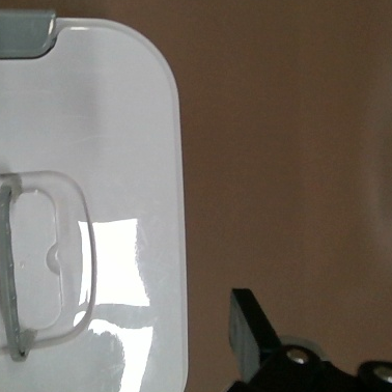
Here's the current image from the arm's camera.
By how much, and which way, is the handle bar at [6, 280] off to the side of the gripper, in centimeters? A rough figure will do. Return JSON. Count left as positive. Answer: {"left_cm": 8}
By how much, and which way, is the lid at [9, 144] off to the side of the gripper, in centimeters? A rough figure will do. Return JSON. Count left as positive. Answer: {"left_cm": 7}
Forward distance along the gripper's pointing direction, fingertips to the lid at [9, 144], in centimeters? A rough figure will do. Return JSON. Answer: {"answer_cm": 11}
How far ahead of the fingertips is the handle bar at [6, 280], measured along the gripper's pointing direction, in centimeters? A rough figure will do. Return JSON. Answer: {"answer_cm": 10}
